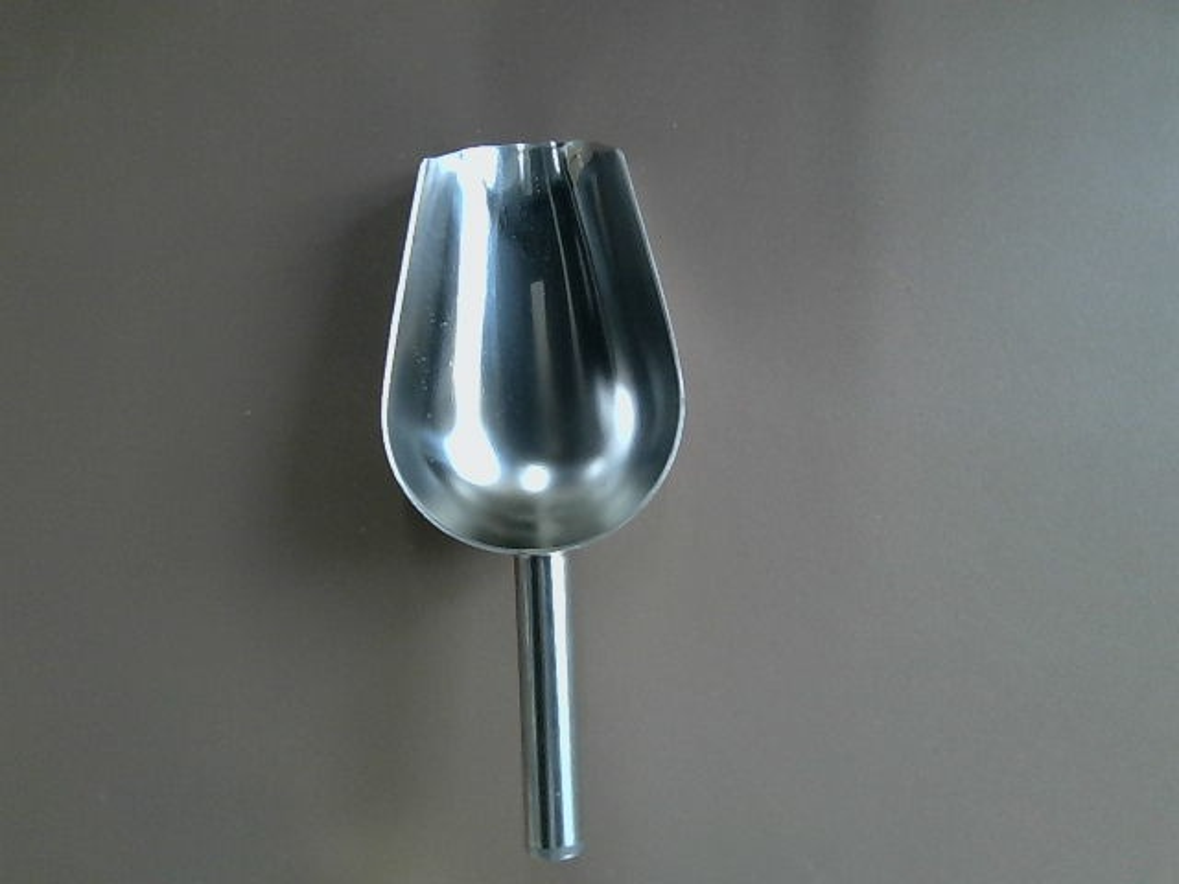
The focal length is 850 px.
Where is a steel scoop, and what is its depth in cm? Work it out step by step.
Pixel: (533, 396)
Endpoints: (395, 478), (642, 509)
Size in pixels = sqrt((642 - 395)^2 + (509 - 478)^2) = 249 px
True size ≈ 8.0 cm
Depth = focal length * true size / size in pixels = 850 * 8.0 / 249 = 27.3 cm
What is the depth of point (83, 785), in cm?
32.2
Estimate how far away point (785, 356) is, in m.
0.31
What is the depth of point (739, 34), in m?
0.30
